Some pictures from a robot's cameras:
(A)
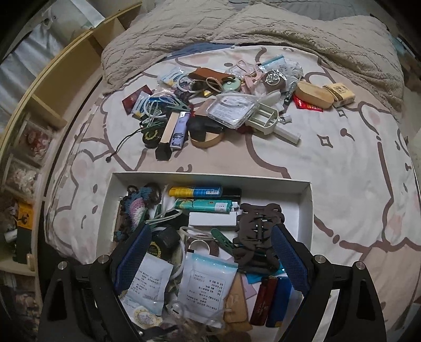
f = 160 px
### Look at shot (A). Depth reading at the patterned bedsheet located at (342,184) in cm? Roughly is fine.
about 20 centimetres

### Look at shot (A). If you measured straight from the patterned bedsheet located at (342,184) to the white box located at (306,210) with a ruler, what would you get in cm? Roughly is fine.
about 10 centimetres

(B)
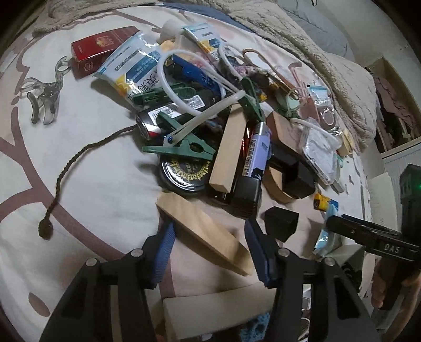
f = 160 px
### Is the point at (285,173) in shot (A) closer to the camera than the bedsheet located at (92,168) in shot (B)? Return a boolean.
false

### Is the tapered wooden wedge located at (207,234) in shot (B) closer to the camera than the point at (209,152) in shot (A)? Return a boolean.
true

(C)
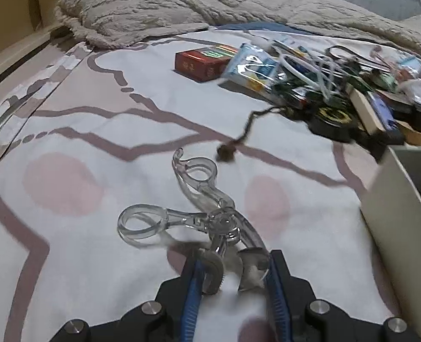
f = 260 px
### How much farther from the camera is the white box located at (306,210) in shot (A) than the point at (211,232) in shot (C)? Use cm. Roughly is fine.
6 centimetres

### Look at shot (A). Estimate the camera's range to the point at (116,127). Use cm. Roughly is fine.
about 36 centimetres

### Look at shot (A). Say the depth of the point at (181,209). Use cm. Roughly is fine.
about 22 centimetres

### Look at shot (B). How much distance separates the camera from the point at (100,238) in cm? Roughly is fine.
about 9 centimetres

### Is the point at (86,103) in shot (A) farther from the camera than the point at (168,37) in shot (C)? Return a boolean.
true

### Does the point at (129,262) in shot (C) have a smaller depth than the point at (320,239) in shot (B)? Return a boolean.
true

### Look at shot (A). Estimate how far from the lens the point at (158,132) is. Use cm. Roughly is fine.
about 31 centimetres

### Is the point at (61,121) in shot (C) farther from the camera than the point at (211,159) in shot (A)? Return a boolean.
false

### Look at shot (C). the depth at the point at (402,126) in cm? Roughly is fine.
about 22 centimetres

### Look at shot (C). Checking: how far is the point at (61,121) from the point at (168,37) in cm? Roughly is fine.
about 31 centimetres

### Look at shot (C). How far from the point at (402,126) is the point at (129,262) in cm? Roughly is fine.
about 28 centimetres

